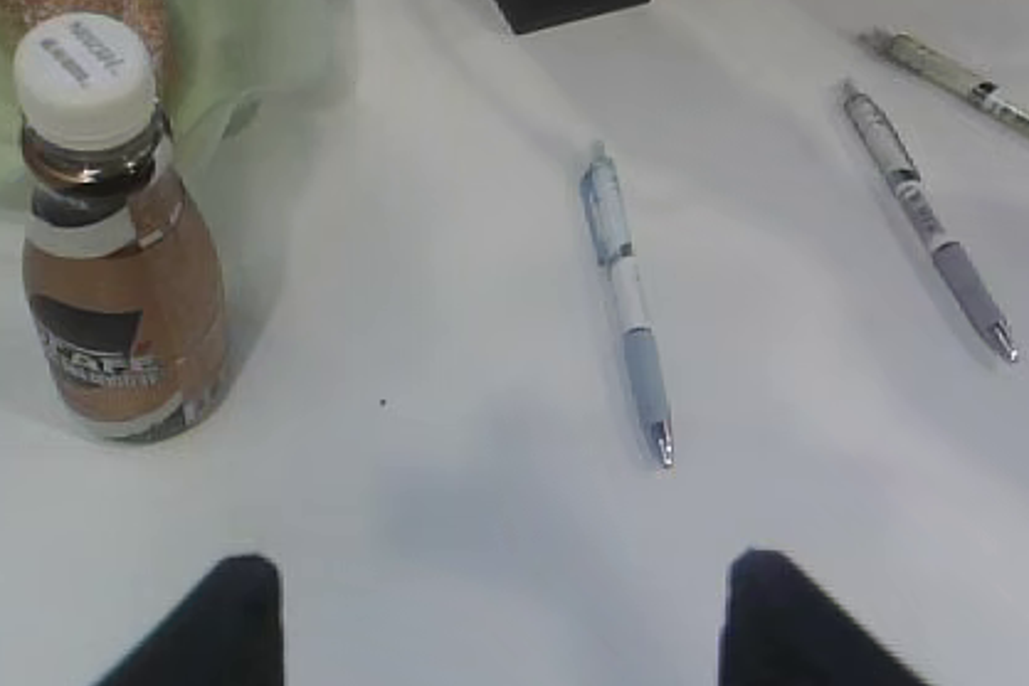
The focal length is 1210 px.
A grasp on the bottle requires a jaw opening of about 4.8 centimeters.
